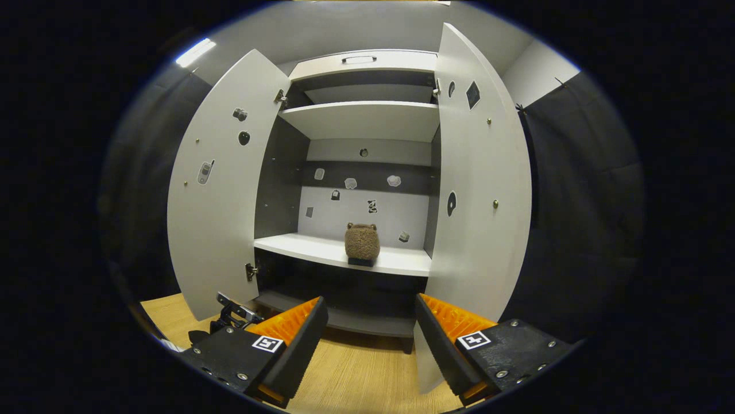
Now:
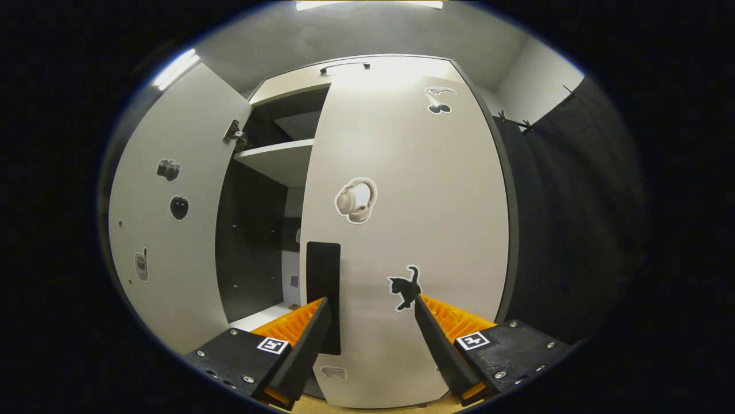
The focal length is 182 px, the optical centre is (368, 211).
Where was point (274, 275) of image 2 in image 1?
[294, 205]
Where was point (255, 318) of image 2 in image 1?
[274, 236]
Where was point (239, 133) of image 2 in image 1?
[283, 98]
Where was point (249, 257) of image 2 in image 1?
[279, 185]
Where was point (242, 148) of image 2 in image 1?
[284, 108]
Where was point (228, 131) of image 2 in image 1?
[276, 96]
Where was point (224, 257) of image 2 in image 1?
[263, 179]
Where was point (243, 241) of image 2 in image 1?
[277, 172]
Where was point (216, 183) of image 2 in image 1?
[267, 128]
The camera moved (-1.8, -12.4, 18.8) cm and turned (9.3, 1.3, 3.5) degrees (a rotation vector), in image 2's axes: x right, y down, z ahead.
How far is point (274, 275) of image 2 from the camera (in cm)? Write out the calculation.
Match in image 1: (294, 205)
Lens distortion: too large to triangulate
Depth: about 48.8 cm
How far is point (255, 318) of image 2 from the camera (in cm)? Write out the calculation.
Match in image 1: (274, 236)
Lens distortion: too large to triangulate
Depth: about 33.9 cm
